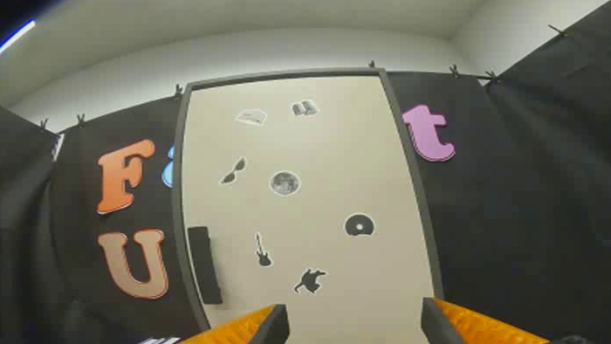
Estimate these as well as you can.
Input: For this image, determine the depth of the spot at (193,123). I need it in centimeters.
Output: Estimated at 48 centimeters.
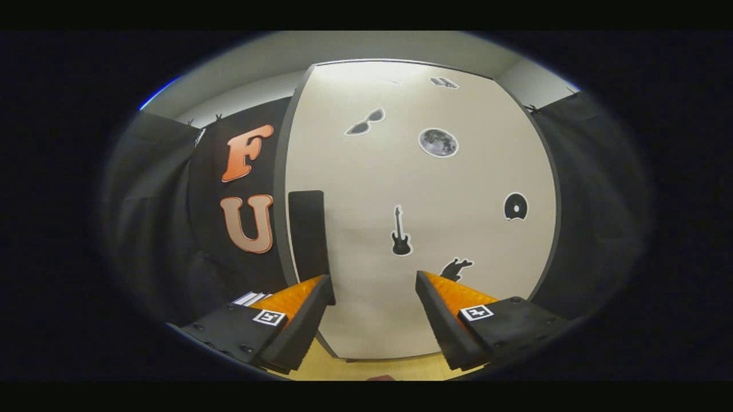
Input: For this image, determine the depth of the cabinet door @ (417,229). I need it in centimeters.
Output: Estimated at 21 centimeters.
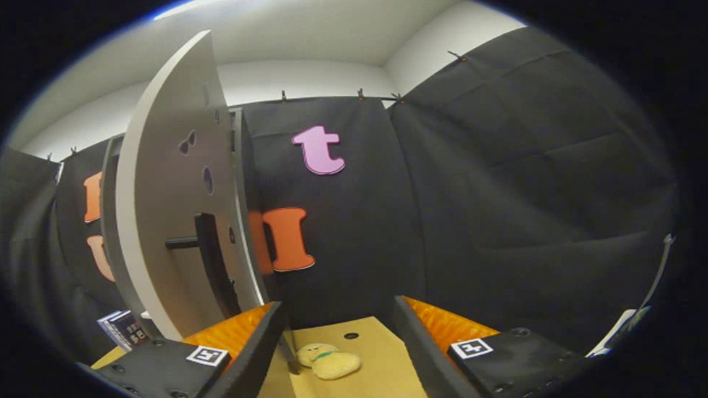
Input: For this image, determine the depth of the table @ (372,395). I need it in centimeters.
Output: Estimated at 40 centimeters.
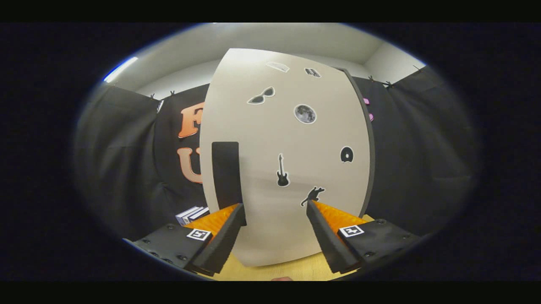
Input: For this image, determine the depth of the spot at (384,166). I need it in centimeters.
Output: Estimated at 70 centimeters.
